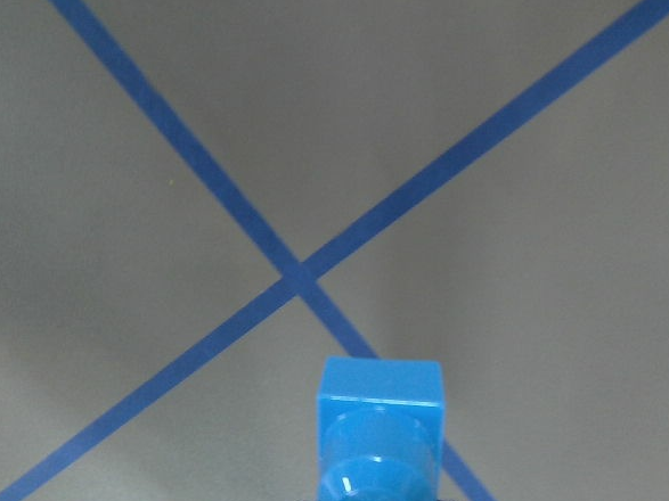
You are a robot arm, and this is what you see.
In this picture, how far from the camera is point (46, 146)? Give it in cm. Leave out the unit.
21.6
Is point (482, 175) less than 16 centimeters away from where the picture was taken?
No
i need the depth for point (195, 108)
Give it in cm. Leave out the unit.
20.8
